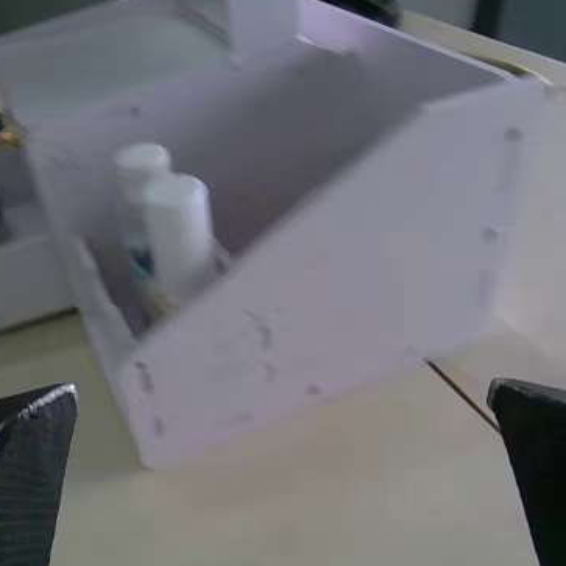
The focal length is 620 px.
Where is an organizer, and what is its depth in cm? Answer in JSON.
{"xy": [401, 166], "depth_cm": 23.1}
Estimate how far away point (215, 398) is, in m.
0.265
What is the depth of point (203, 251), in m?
0.233
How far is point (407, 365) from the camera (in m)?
0.310
